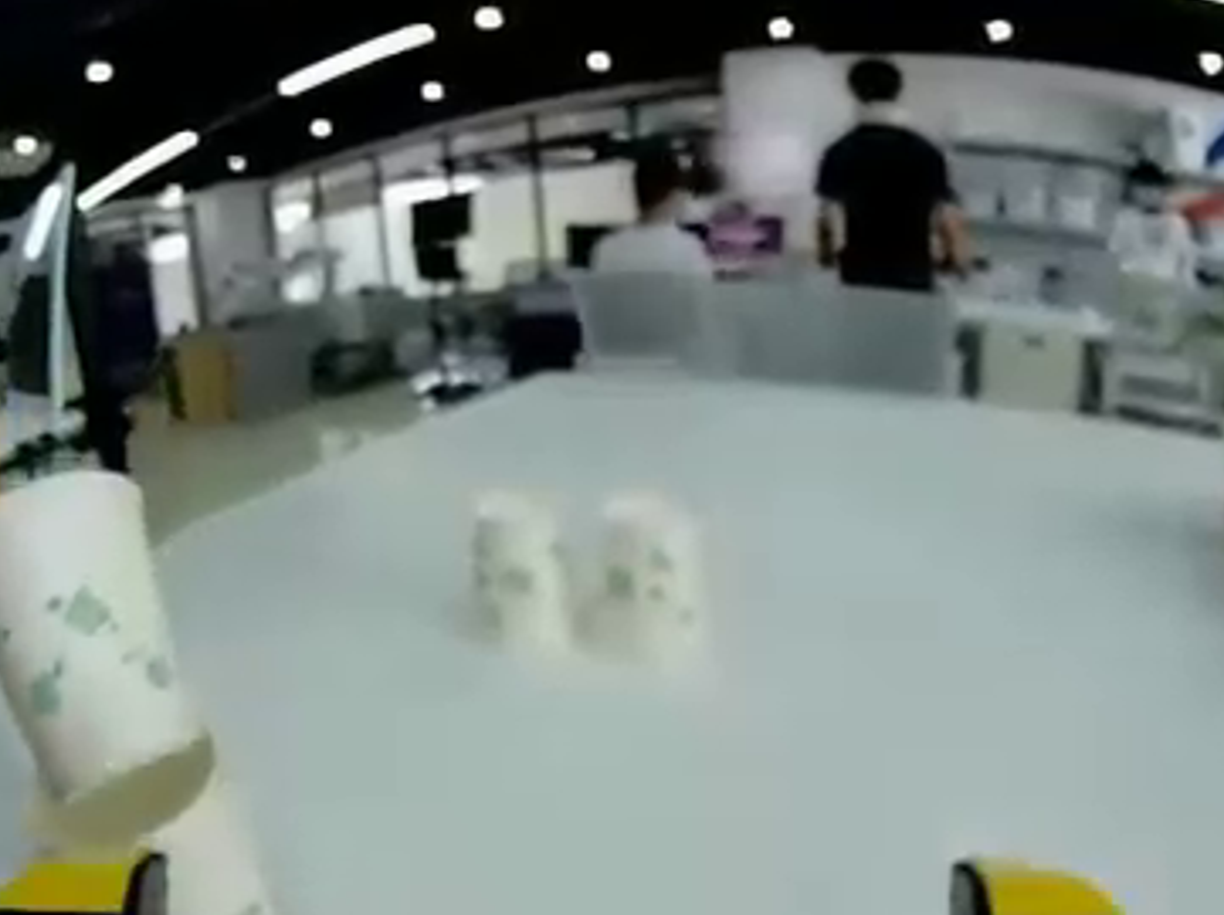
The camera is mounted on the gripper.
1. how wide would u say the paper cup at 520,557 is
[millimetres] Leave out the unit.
54
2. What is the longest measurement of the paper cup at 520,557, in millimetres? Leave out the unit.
90
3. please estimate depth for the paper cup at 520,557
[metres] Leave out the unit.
0.408
